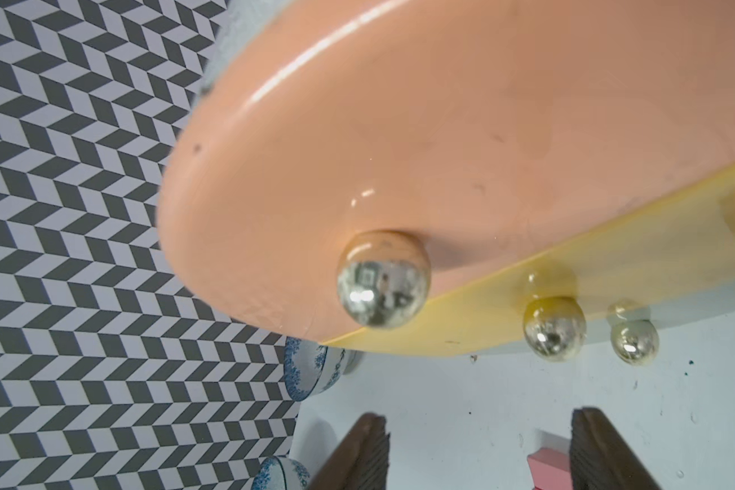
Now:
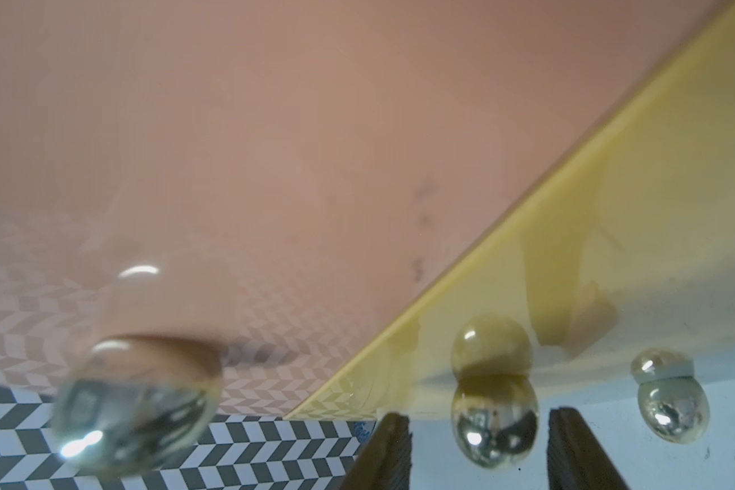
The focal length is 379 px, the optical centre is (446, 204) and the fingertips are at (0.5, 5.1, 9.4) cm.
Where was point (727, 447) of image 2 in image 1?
[652, 378]
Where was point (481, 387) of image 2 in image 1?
[549, 306]
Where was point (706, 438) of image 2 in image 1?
[647, 367]
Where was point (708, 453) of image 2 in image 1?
[636, 384]
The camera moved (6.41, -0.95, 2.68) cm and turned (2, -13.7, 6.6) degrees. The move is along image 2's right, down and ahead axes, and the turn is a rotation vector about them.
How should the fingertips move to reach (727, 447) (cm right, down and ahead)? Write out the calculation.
Match in image 1: (652, 378)
Lens distortion: small
Corrected for the turn = (652, 378) rotated by (-2, 13.7, -6.6) degrees = (821, 394)
Parallax in x = 821 - 727 = 94 px
Pixels from centre = 821 - 446 = 375 px
Depth = (focal length · move right - pixels from centre · move ahead) / parallax = (379 · 6.41 - 375 · 2.68) / 94 = (2429.39 - 1005) / 94 = 1424.39 / 94 = 15.2 cm
Right of the camera ≈ 11.3 cm
Down from the camera ≈ 9.2 cm
From the fingertips = (right, down, depth) - fingertips = (11.3, 9.2, 15.2) - (0.5, 5.1, 9.4) = (10.8, 4.1, 5.8) cm
Is that point where the fingertips would close? no
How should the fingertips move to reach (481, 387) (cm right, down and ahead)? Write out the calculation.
Match in image 1: (549, 306)
Lens distortion: small
Corrected for the turn = (549, 306) rotated by (-2, 13.7, -6.6) degrees = (671, 312)
Parallax in x = 671 - 481 = 190 px
Pixels from centre = 671 - 446 = 225 px
Depth = (focal length · move right - pixels from centre · move ahead) / parallax = (379 · 6.41 - 225 · 2.68) / 190 = (2429.39 - 603) / 190 = 1826.39 / 190 = 9.6 cm
Right of the camera ≈ 0.9 cm
Down from the camera ≈ 4.3 cm
From the fingertips = (right, down, depth) - fingertips = (0.9, 4.3, 9.6) - (0.5, 5.1, 9.4) = (0.4, -0.8, 0.2) cm
Is that point where the fingertips would close? maybe
